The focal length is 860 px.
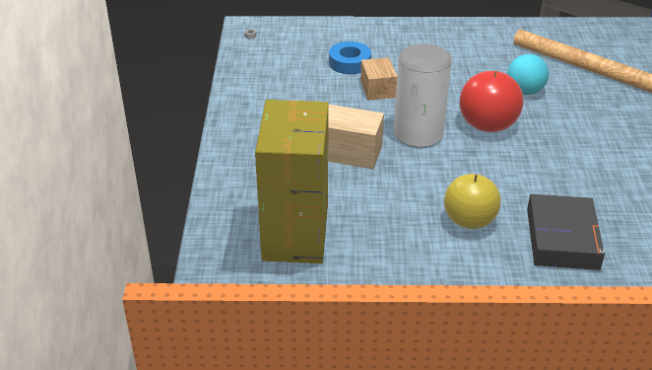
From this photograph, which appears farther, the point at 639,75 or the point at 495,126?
the point at 639,75

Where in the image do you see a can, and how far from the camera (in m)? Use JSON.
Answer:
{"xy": [422, 95], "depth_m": 1.073}

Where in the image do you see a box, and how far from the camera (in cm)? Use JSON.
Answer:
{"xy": [564, 232], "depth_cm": 96.9}

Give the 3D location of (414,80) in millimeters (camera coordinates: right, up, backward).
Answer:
(108, 128, -1063)

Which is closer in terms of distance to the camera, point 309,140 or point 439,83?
point 309,140

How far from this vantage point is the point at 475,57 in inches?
51.25

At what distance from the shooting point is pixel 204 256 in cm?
97.3

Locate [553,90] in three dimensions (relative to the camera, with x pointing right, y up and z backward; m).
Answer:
(0.324, 0.135, -1.235)

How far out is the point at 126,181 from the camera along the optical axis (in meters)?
1.55

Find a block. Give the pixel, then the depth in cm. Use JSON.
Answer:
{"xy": [378, 79], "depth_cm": 119.3}

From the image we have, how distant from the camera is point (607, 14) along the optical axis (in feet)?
8.76

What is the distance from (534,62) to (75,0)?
65.2 cm

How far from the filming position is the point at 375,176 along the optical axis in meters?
1.08

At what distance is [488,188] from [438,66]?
17.3cm

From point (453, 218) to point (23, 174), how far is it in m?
0.51

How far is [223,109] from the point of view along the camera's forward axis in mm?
1196

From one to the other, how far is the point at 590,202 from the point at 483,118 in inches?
7.24

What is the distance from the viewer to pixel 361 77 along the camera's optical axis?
1238 millimetres

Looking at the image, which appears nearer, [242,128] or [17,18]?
[17,18]

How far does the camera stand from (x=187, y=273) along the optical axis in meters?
0.95
